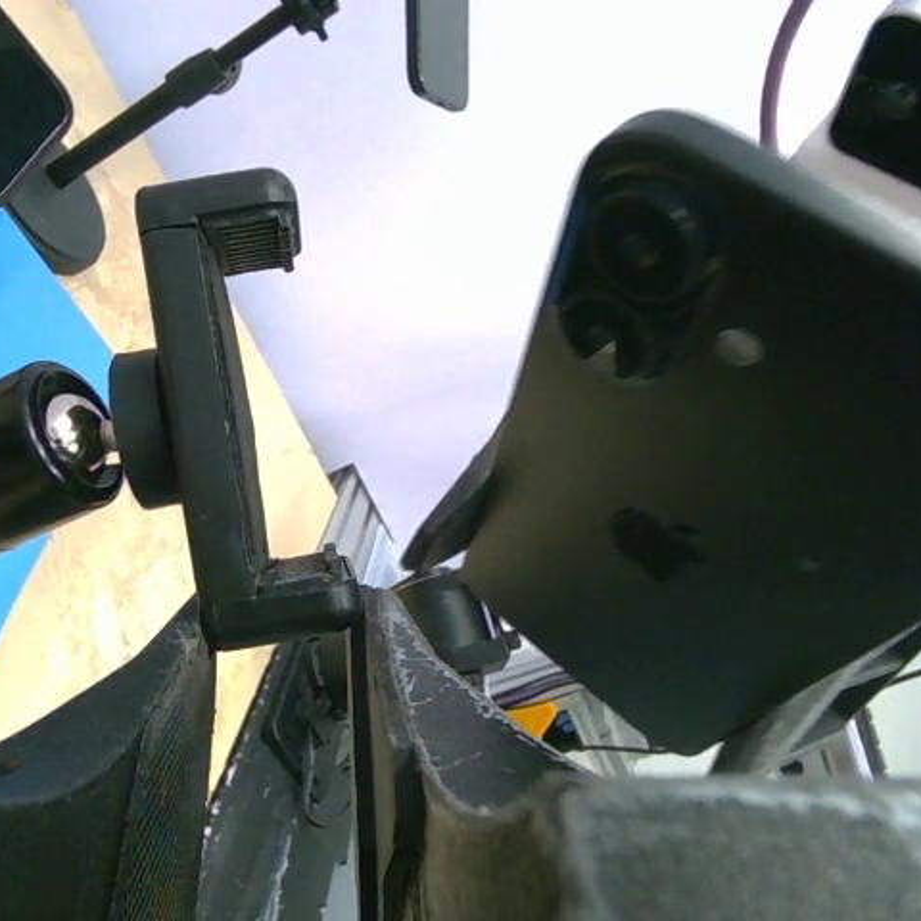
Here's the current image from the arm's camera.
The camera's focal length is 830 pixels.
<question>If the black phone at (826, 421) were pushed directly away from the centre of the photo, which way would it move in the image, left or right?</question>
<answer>right</answer>
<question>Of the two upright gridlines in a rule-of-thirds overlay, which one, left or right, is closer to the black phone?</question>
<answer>right</answer>
